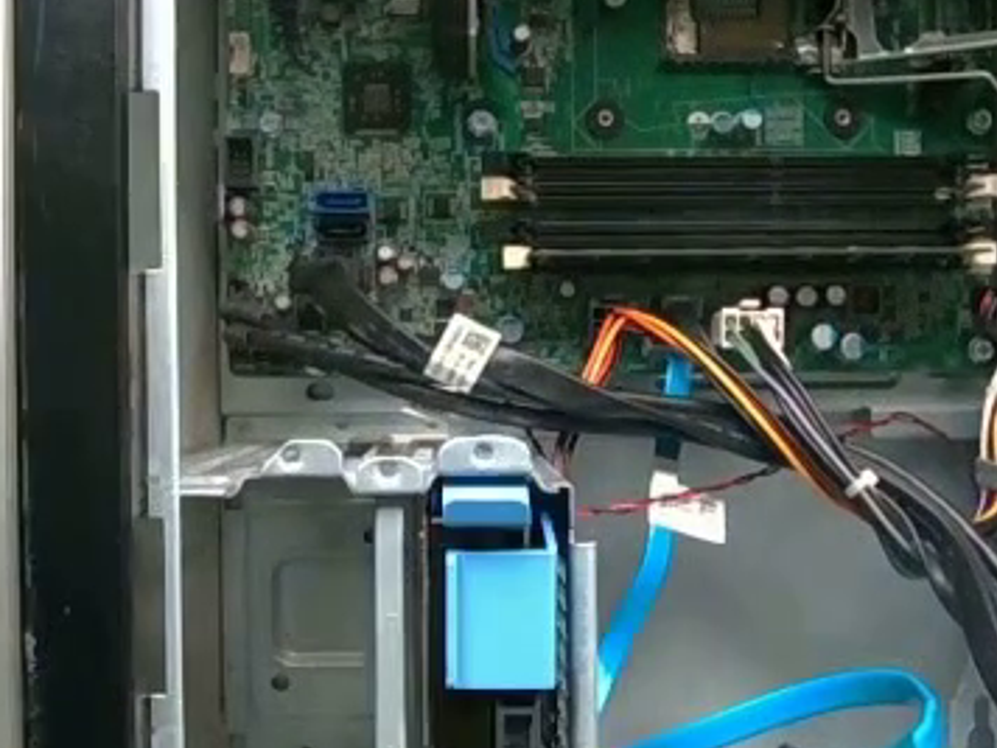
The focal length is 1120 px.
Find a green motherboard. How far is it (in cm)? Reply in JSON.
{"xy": [569, 124], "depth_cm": 34.9}
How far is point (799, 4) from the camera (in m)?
0.346
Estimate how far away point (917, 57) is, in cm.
34.0
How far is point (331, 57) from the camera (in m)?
0.348
